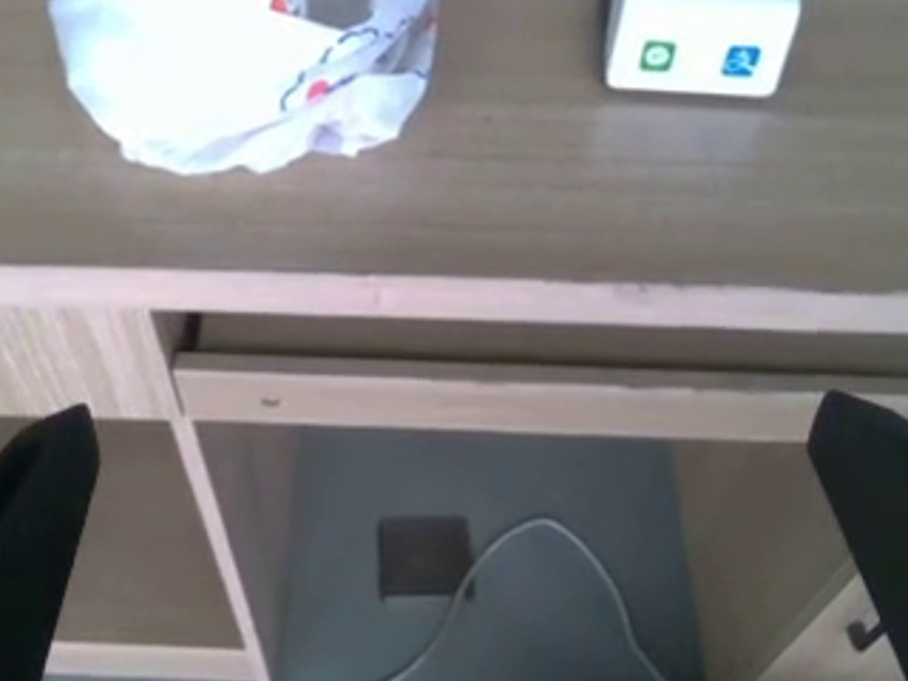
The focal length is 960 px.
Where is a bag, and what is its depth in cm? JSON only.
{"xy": [225, 58], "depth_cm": 46.1}
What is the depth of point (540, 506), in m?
1.224
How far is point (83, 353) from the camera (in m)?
0.553
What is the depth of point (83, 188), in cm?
50.3
